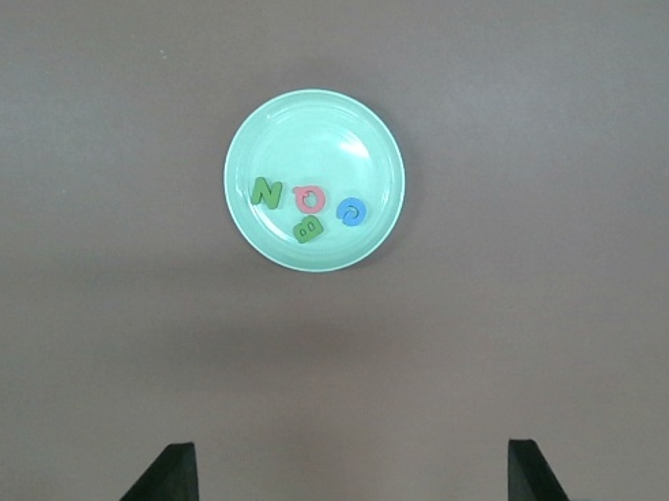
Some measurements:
Width of the plate at x=312, y=170 please. I need it in meters.
about 0.197 m
